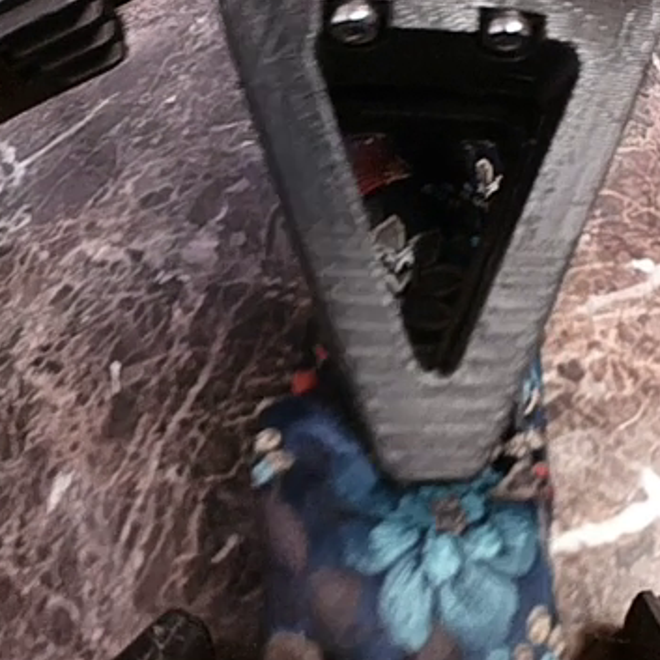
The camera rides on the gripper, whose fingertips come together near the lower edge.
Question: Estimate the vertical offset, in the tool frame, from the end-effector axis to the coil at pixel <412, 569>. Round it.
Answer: Up: 1 in

